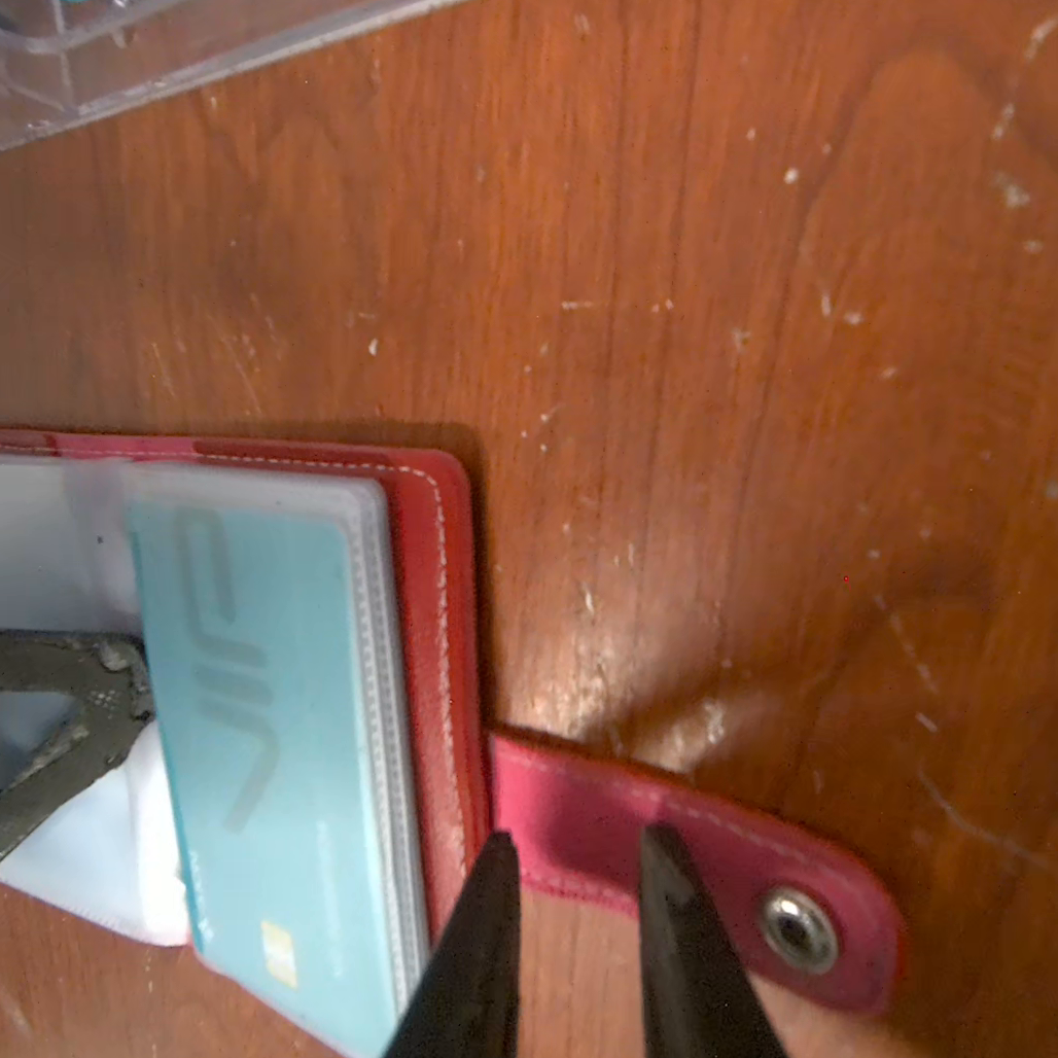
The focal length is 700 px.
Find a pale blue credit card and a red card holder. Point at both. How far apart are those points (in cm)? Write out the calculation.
Pale blue credit card: at (292, 816), depth ≈ 10.8 cm
Red card holder: at (573, 804), depth ≈ 9.9 cm
Gap in the image plane ≈ 4.4 cm
Depth gap = 10.8 − 9.9 = 0.9 cm
Straight-line distance = √(gap in the image plane² + depth gap²) = √(4.4² + 0.9²) = 4.5 cm
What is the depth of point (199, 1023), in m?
0.158
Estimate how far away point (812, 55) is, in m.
0.073
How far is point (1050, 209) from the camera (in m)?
0.066
